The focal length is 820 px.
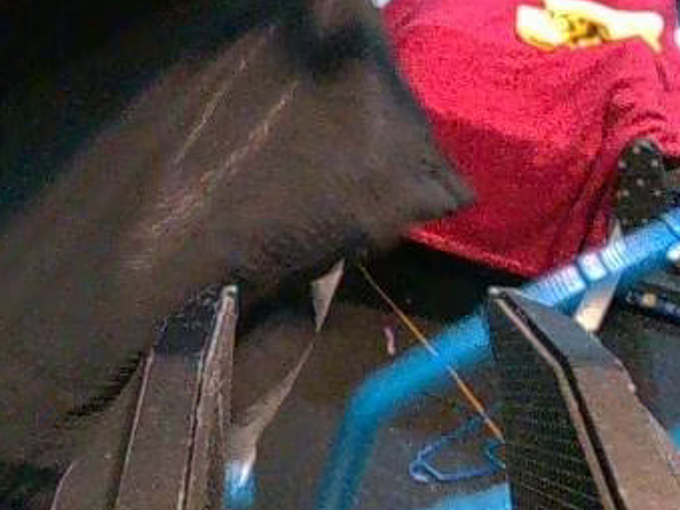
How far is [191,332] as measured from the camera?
9.1cm

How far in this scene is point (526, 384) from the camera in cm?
9.7

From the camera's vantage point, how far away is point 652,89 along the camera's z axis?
1.174 metres

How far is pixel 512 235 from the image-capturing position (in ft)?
3.832

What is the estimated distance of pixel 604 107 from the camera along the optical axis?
116.1cm

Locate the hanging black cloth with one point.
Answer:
(101, 137)

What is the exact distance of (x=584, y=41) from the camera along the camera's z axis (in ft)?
4.101

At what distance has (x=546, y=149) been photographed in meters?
1.132
